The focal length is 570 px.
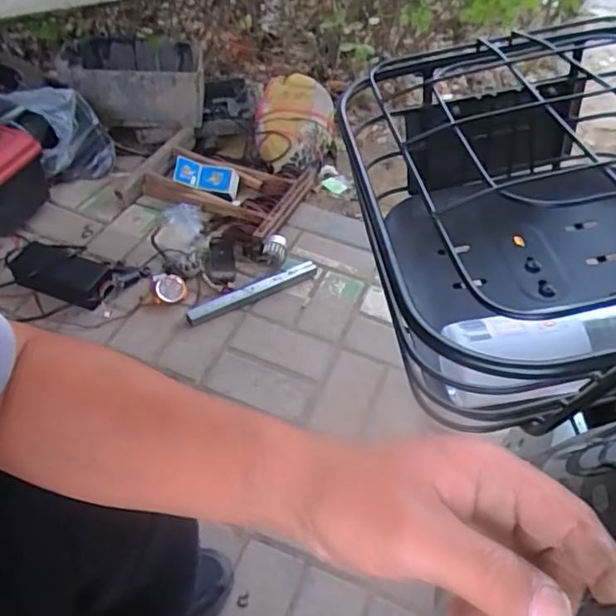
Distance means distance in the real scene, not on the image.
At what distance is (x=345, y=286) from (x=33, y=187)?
2.239 ft

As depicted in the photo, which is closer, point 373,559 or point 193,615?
point 373,559

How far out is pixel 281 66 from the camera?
1687 mm

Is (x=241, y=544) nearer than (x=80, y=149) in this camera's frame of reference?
Yes

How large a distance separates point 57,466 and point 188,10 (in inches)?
69.33

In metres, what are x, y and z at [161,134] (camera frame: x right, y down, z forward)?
(-0.378, -0.449, 1.483)

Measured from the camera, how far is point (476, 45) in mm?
438

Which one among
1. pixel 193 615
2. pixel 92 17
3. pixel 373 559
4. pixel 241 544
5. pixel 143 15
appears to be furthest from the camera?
pixel 143 15

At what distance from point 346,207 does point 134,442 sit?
1.177 m

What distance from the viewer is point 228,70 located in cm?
175.1

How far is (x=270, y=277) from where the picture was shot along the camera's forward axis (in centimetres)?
117.2

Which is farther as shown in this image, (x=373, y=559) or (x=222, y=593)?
(x=222, y=593)

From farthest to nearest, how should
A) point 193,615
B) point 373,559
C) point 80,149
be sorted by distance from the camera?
point 80,149 → point 193,615 → point 373,559

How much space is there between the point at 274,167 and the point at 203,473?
1268 millimetres

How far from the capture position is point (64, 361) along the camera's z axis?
0.328m

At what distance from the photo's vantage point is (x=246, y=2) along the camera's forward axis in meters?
1.632

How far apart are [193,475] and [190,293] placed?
90.5 cm

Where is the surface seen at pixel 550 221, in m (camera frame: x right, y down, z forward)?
(0.214, -0.076, 0.505)

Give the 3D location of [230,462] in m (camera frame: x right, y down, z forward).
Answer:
(-0.036, 0.071, 0.264)

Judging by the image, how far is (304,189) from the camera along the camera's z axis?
4.492ft

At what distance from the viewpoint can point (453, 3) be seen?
1.381 meters

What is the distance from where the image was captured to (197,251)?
1.215 meters

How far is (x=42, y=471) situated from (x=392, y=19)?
1.431m
